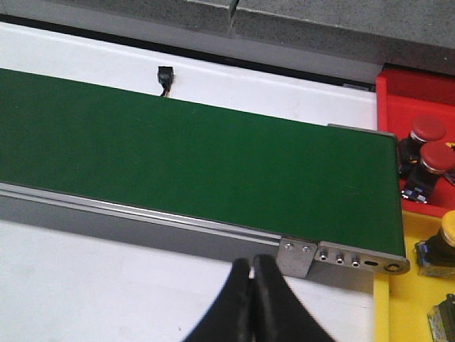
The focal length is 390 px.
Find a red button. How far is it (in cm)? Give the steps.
Pixel: (437, 155)
Edge pixels: (426, 143), (450, 168)
Apparent size = √((450 - 426)² + (168 - 143)²) = 35 px
Physical size ≈ 3.5 cm
Distance = focal length · physical size / apparent size = 390 · 3.5 / 35 = 39.0 cm
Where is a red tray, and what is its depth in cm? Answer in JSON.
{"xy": [407, 93], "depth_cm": 57.4}
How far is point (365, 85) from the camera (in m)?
0.590
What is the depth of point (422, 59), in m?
0.525
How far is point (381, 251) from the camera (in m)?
0.340
